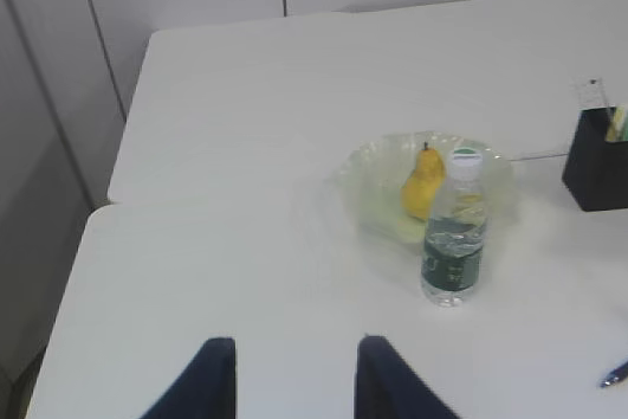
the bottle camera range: 57.1 centimeters
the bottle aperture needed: 5.4 centimeters
